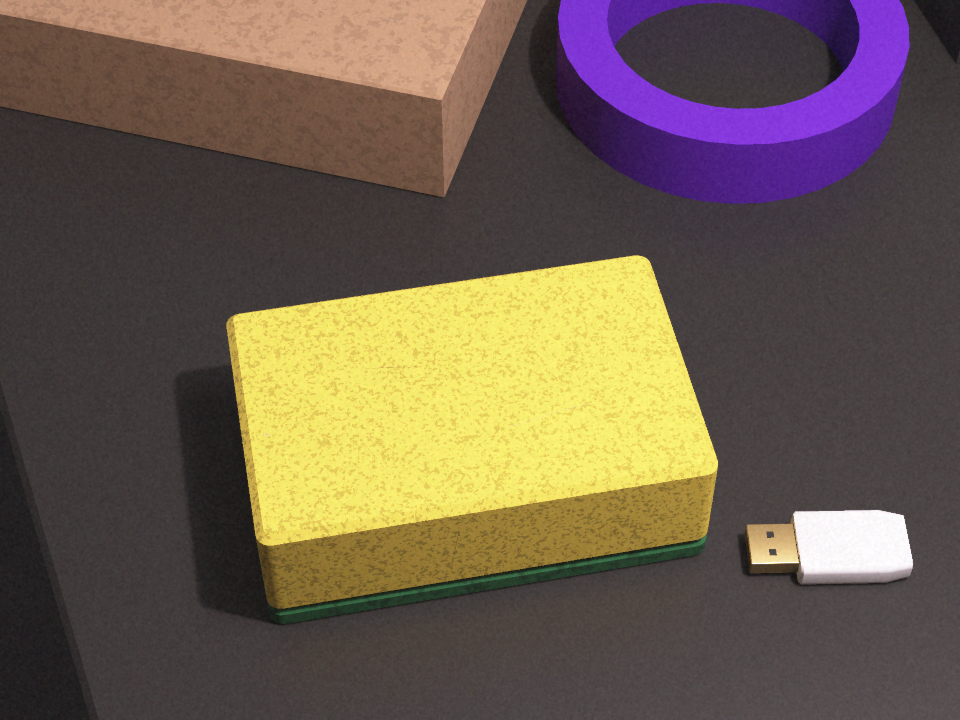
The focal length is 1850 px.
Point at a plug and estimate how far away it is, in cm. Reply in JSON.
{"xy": [832, 547], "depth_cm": 45.9}
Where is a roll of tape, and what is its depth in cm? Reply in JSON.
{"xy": [730, 138], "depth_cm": 52.8}
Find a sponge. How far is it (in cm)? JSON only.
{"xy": [468, 437], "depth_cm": 44.4}
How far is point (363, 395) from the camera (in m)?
0.452
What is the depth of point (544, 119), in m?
0.568
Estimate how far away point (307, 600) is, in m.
0.448
